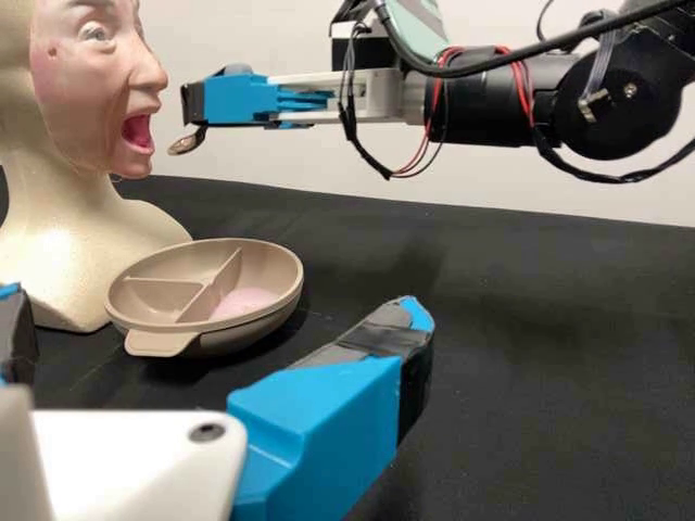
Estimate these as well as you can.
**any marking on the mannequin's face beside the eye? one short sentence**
There's a small dark mole-like spot on the side of the face.

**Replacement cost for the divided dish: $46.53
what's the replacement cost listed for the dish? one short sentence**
The listed replacement cost is $46.53.

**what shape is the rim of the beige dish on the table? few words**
rounded, roughly oval

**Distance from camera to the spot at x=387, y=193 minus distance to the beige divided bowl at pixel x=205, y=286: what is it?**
32.3 centimetres.

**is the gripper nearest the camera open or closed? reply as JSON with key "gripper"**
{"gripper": "open"}

